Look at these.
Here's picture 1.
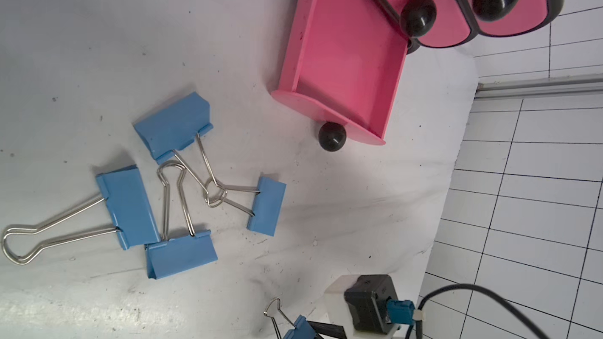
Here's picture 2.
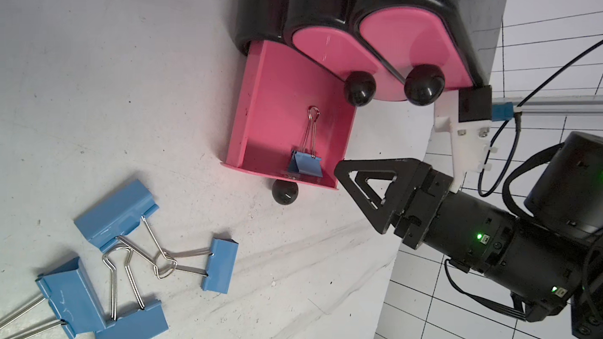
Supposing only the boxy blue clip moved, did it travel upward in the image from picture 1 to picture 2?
No
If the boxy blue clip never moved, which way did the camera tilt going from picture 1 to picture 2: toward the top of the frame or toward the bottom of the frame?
Toward the top of the frame
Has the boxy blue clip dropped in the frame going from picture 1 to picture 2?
Yes
